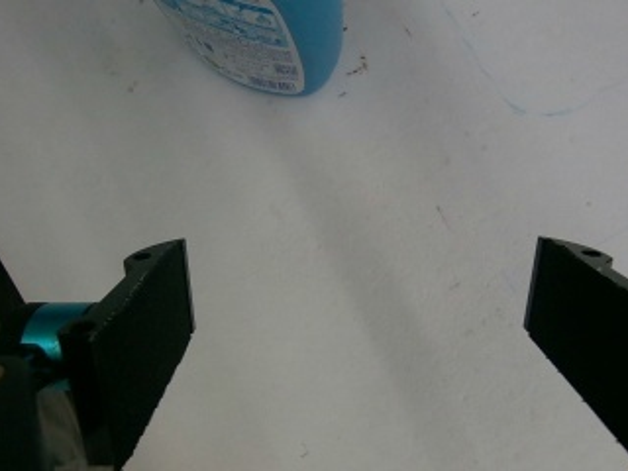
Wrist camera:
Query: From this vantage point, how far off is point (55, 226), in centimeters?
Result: 25.3 centimeters.
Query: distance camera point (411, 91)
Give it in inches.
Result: 9.5 inches.
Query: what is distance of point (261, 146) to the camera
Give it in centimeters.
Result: 24.6 centimeters.
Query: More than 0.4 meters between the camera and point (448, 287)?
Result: Nope.
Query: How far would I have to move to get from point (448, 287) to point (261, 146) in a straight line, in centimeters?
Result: 13.4 centimeters.
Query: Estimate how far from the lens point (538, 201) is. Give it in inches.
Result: 9.5 inches.
